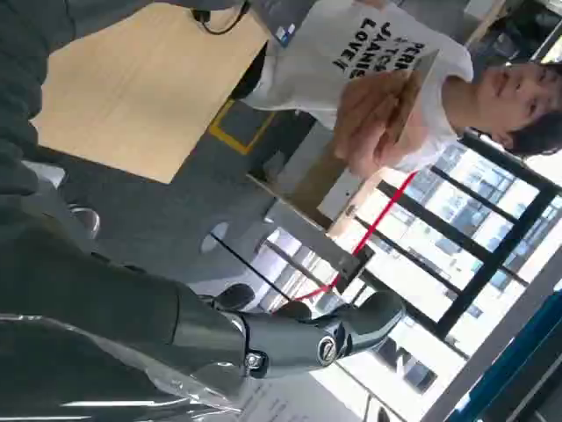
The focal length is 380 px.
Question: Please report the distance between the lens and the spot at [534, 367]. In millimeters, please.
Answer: Seen from the camera, the spot at [534, 367] lies at a depth of 3191 mm.

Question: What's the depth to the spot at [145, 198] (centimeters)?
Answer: The distance from the camera to the spot at [145, 198] is 202.8 cm.

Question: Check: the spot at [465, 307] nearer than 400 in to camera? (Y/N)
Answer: Y.

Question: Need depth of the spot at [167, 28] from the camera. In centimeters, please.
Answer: The range from the camera to the spot at [167, 28] is 50.1 cm.

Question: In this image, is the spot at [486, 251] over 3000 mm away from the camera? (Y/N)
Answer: Y.

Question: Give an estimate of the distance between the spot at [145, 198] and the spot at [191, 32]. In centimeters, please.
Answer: The actual distance between the spot at [145, 198] and the spot at [191, 32] is close to 161.2 cm.

